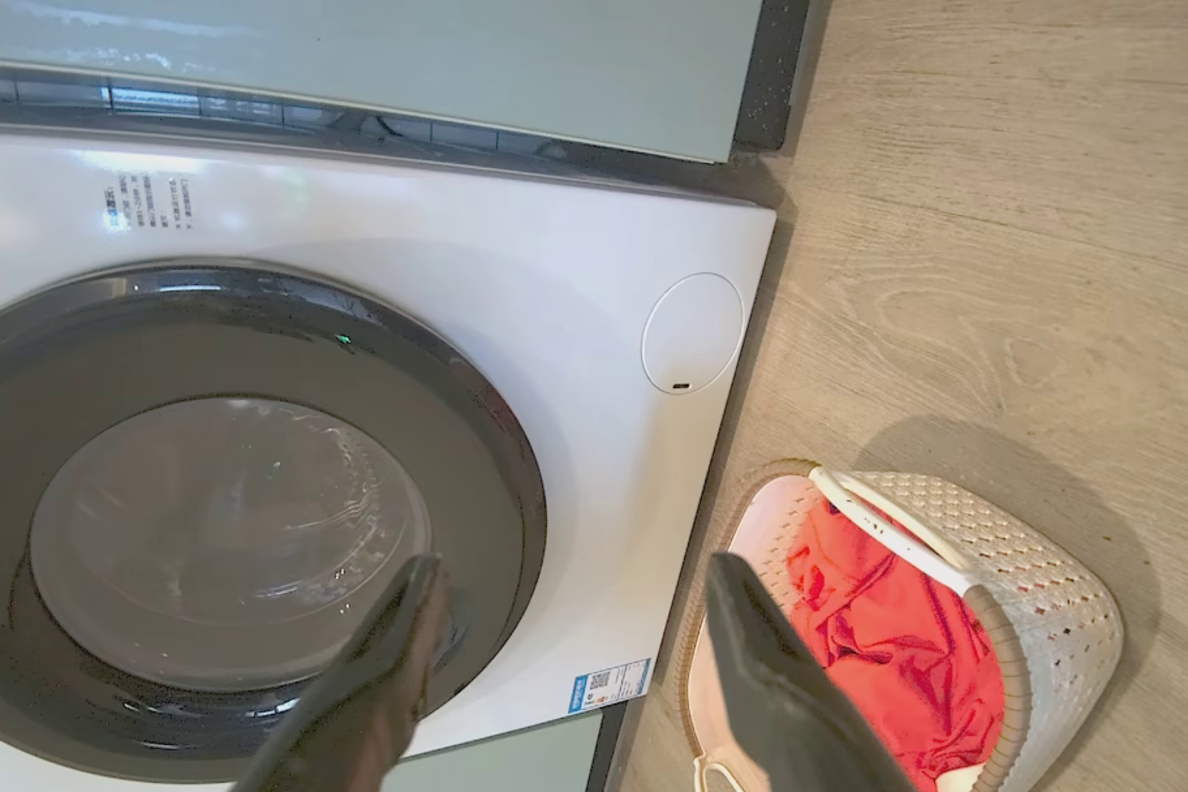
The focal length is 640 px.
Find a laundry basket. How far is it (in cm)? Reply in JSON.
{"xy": [1036, 597], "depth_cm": 32.1}
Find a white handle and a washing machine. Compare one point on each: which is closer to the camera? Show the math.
White handle: pixel (909, 549), depth ≈ 32.7 cm
Washing machine: pixel (168, 375), depth ≈ 44.0 cm
Compare the depths: 32.7 < 44.0
Closer to the camera: white handle
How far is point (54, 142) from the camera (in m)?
0.376
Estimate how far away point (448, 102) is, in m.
0.449
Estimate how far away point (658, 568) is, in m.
0.736
